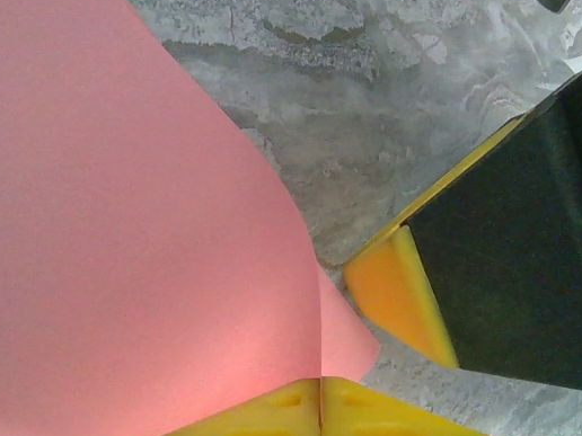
Input: Tell me the distance from the viewpoint to the surface at (59, 85).
Output: 112 mm
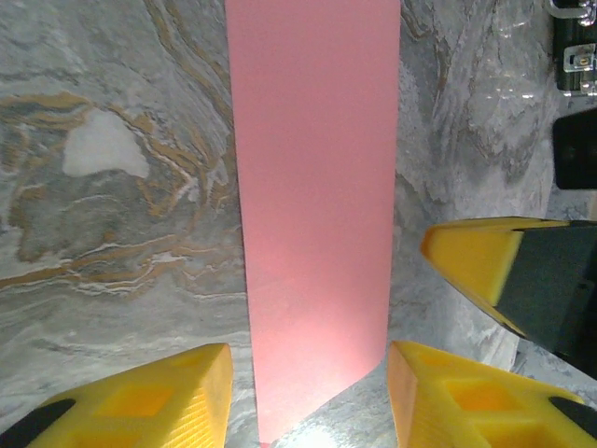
Input: Tell me the distance from the viewpoint to the surface at (314, 329).
Output: 180 mm
